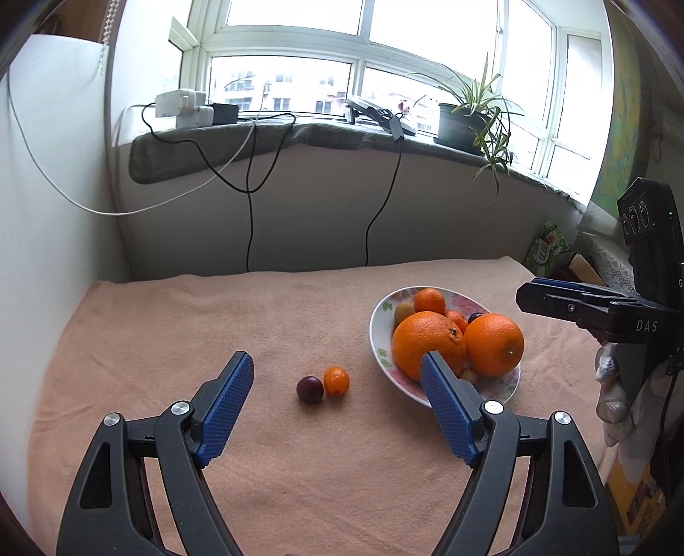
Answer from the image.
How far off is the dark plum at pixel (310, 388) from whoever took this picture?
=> 20.8 cm
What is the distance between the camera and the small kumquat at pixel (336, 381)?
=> 21.5 cm
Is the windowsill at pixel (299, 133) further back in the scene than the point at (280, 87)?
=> No
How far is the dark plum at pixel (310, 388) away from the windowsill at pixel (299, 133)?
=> 37.0 cm
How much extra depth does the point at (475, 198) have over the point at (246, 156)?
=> 18.6 cm
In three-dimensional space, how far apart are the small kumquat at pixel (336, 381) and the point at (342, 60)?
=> 125.8 cm
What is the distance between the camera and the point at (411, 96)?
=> 104.0 cm
